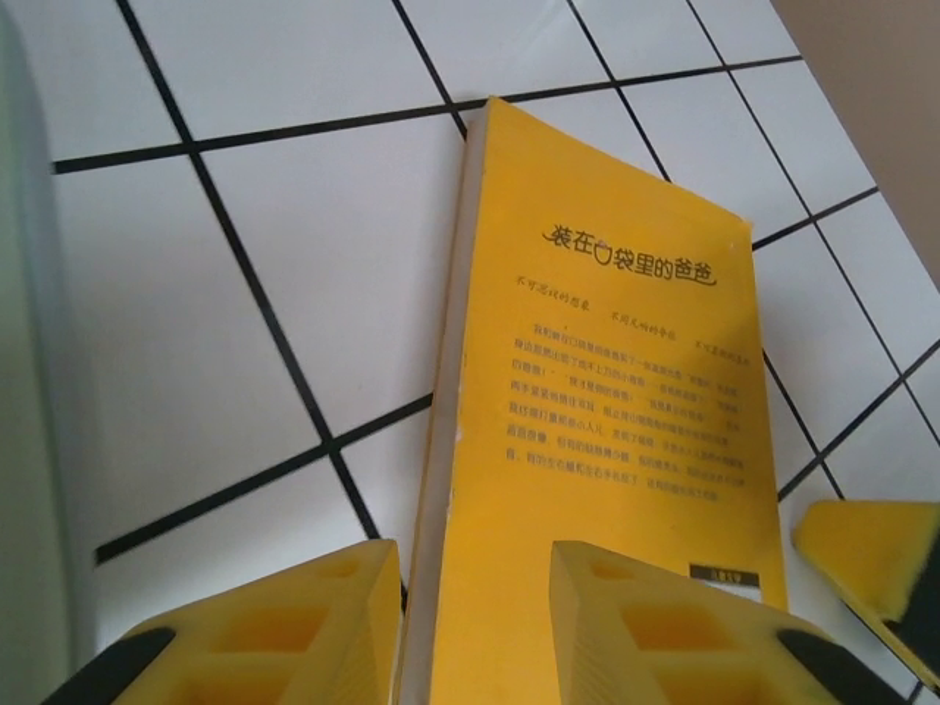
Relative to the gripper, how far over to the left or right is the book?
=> 4.6 cm to the right
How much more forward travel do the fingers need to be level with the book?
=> 9.4 cm
